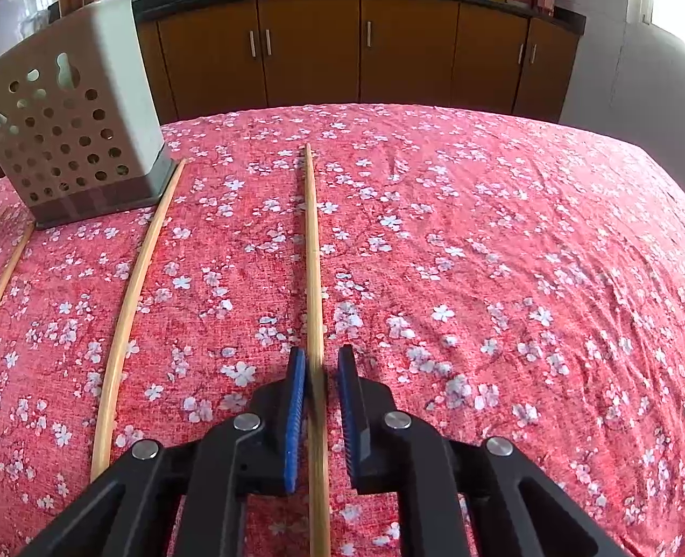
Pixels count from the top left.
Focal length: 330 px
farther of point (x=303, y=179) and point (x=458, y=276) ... Point (x=303, y=179).
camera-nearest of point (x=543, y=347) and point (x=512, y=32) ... Point (x=543, y=347).
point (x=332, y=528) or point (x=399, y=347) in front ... Point (x=332, y=528).
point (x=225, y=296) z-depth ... 15 centimetres.
